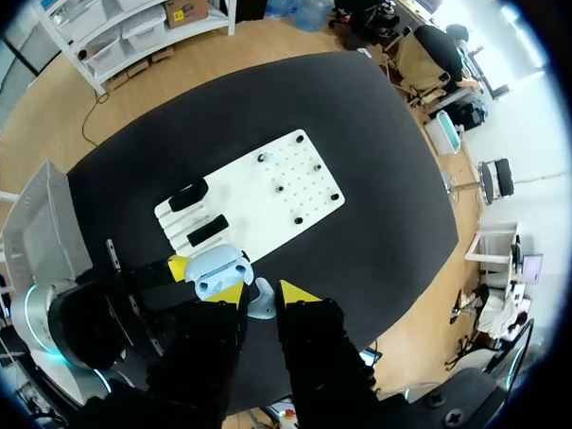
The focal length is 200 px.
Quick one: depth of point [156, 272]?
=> 5.4 in.
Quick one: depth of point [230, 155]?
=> 12.6 in.
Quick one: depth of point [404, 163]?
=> 16.4 in.
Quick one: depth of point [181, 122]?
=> 11.8 in.
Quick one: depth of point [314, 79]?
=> 14.6 in.
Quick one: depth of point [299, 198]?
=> 13.2 in.
